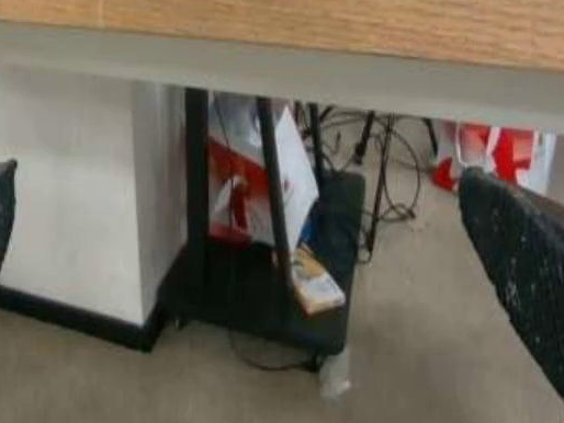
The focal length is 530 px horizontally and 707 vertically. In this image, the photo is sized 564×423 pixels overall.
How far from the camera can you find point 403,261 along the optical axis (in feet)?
5.097

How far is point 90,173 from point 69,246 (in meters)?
0.163

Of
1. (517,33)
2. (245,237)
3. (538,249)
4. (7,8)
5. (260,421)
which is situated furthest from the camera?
(245,237)

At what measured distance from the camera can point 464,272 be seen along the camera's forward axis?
1535 mm

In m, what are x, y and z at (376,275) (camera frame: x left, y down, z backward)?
(-0.242, 0.127, -1.489)

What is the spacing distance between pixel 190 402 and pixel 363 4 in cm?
100.0

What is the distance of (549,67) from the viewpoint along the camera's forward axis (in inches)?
7.61

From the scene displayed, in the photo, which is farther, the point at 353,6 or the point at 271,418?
the point at 271,418

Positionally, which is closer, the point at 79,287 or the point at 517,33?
the point at 517,33

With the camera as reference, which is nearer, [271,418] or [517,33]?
[517,33]

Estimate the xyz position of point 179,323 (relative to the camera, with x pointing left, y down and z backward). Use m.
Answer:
(0.248, 0.203, -1.266)

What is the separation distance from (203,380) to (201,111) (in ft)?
1.424

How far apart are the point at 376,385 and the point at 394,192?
0.741 metres

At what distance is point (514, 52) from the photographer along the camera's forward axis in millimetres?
193

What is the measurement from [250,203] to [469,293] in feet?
1.994

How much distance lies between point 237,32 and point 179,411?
3.179 ft

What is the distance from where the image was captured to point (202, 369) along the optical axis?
117.6cm

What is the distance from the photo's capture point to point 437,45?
197 millimetres

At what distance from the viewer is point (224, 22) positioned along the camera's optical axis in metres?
0.210

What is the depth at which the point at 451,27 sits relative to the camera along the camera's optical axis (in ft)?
0.638

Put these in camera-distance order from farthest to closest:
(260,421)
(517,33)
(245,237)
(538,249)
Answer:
(245,237) > (260,421) > (517,33) > (538,249)

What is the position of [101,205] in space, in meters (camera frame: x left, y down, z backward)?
(0.386, -0.007, -1.097)

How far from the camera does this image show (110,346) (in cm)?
119.9
